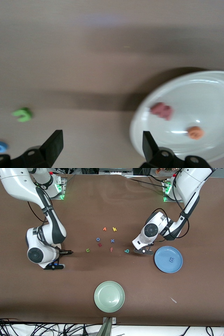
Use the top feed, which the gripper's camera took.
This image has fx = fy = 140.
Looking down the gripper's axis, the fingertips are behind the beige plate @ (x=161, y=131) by 0.076 metres.
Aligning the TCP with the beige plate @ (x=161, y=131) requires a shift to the right.
